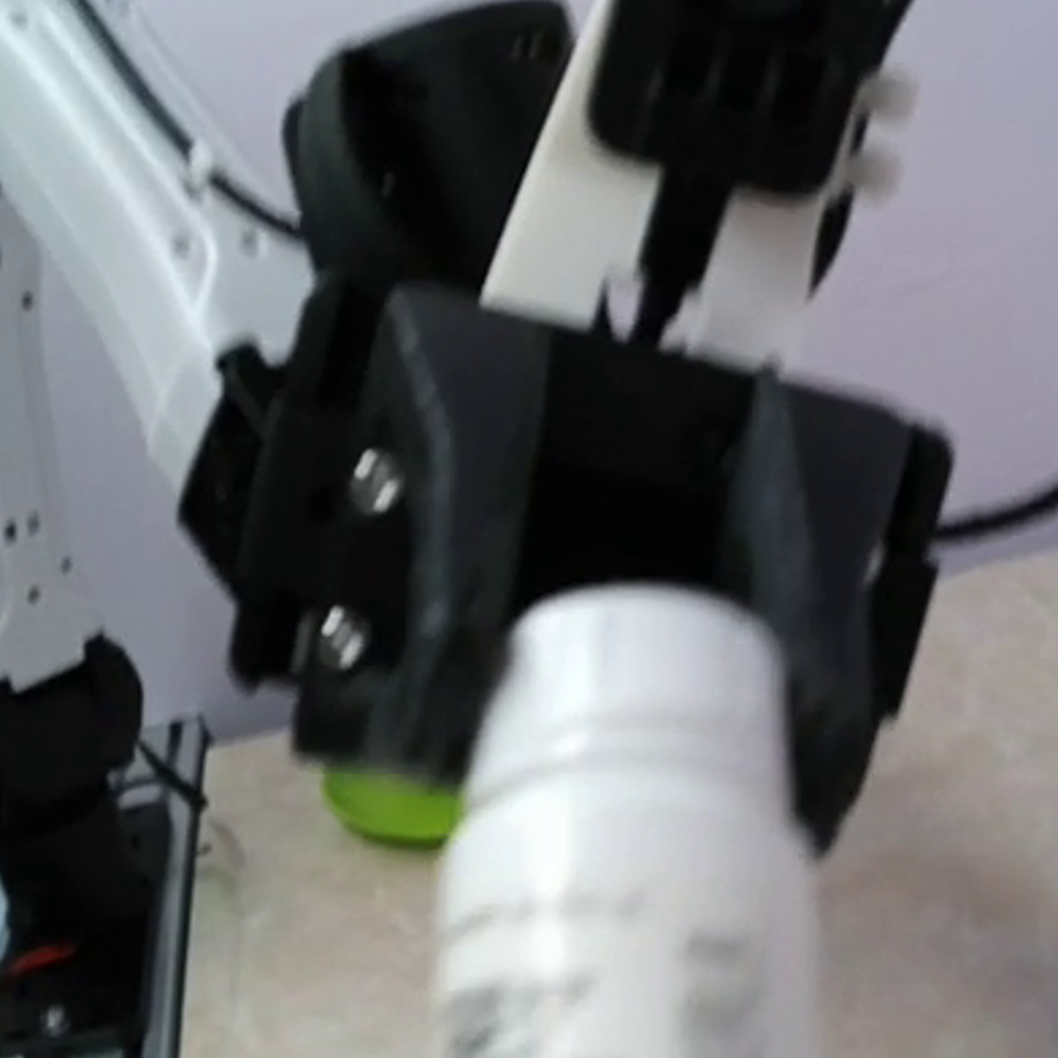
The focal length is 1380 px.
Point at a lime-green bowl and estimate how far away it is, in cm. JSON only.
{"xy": [388, 810], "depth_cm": 65.5}
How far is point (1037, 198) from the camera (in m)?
0.88
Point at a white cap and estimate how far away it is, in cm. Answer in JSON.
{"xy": [629, 675], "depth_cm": 11.4}
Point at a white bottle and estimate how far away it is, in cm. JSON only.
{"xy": [629, 899], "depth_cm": 10.2}
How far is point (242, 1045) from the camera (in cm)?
50.9
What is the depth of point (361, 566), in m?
0.18
